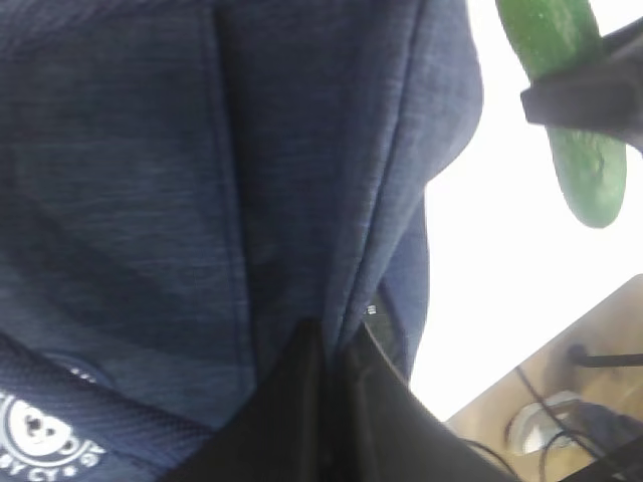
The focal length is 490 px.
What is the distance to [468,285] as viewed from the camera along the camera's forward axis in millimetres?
402

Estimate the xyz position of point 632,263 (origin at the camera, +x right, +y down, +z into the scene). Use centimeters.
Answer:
(30.2, 3.8, 48.5)

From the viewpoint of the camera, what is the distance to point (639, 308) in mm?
1675

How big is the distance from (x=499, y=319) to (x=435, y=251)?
0.312 feet

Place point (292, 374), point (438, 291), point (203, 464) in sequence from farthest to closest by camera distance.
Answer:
point (438, 291)
point (292, 374)
point (203, 464)

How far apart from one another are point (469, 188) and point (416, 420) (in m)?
0.33

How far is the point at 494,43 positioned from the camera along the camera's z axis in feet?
1.25

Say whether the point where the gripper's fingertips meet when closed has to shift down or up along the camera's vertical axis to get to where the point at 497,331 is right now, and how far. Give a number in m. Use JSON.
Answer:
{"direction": "down", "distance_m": 0.059}

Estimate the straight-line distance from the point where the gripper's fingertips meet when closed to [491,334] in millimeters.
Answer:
336

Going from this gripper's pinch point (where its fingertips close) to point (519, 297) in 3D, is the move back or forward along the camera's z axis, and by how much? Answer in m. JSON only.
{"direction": "forward", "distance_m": 0.307}

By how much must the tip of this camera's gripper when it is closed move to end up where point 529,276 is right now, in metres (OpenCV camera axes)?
(0.178, 0.013, 0.310)

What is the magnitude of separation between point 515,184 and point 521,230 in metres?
0.04

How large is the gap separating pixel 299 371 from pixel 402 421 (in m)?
0.02

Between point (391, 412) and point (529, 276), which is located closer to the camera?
point (391, 412)

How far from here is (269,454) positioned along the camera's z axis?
6.7cm

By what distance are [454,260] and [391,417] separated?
0.33m

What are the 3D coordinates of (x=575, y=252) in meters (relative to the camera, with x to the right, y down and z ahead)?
(0.229, 0.025, 0.450)

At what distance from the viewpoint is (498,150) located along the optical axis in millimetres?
397

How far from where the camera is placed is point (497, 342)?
16.65 inches

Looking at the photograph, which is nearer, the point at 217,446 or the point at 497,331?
the point at 217,446

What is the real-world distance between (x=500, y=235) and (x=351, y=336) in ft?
1.11

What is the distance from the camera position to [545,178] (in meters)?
0.42

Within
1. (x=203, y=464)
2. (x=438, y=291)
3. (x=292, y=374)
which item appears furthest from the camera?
(x=438, y=291)

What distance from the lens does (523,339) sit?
0.43m

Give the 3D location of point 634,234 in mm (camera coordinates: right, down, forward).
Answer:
(301, 9, 480)

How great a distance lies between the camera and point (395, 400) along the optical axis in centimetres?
8.2

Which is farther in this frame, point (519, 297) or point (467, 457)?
point (519, 297)
